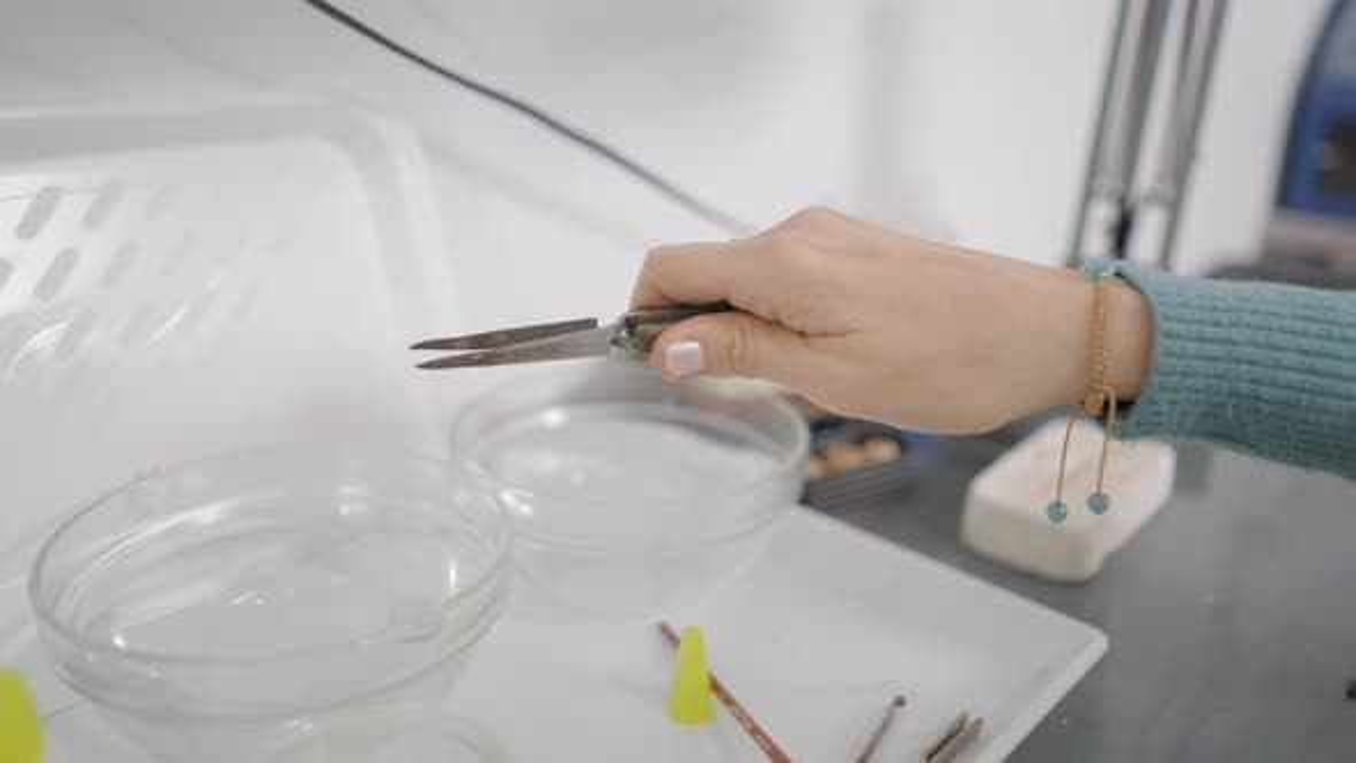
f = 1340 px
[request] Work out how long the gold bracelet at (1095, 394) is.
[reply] Lengthwise, the gold bracelet at (1095, 394) comes in at around 7.9cm.
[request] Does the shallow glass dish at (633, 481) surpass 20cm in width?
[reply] No
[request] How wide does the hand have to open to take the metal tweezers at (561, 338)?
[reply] The estimated width of the metal tweezers at (561, 338) is 1.1cm.
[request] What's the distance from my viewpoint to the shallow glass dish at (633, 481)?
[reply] Along the camera's viewing axis, the shallow glass dish at (633, 481) is 49.9cm out.
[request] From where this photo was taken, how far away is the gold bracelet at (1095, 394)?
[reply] The z-distance from the camera to the gold bracelet at (1095, 394) is 41.0cm.
